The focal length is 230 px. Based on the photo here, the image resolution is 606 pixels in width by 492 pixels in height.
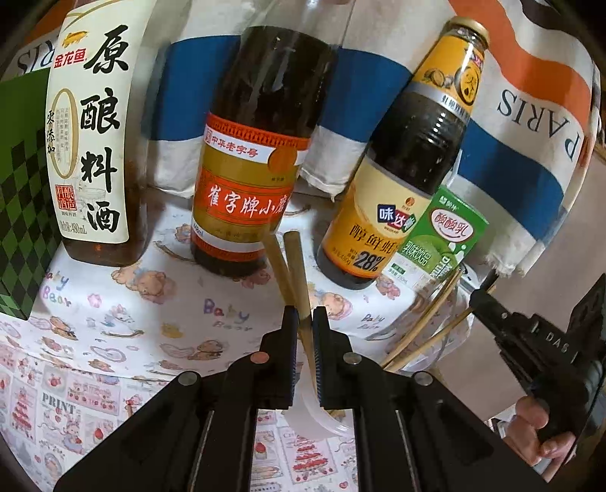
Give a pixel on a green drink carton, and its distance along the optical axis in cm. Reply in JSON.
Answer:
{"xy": [439, 242], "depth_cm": 19.7}

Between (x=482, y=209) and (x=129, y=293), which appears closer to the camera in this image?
(x=129, y=293)

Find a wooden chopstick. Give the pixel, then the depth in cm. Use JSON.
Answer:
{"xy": [299, 280], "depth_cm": 12.5}

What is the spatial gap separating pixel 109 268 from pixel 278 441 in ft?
0.754

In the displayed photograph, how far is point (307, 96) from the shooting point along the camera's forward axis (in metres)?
0.097

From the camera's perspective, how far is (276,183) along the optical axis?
11.9 cm

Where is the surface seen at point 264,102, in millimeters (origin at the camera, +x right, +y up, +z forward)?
(-17, 70, 91)

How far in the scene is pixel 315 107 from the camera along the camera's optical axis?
0.104 meters

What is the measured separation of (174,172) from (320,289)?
0.454 feet

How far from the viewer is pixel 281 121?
99 mm

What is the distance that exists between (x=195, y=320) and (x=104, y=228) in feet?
0.270

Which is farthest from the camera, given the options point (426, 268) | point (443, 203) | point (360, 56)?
point (426, 268)

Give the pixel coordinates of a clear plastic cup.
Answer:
[322,426]

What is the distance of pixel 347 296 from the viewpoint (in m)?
0.187

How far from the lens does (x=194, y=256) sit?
155 mm

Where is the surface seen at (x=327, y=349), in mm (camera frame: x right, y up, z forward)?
(10, -39, 87)

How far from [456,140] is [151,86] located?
0.188 m

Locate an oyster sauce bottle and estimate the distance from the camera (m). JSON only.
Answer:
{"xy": [394, 189], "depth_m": 0.138}

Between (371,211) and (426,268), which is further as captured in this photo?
(426,268)

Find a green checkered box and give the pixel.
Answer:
[19, 212]

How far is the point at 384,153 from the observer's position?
0.136 metres

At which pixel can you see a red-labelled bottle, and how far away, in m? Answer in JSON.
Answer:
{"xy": [250, 159], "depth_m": 0.105}

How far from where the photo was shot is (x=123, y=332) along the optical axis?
0.399 ft
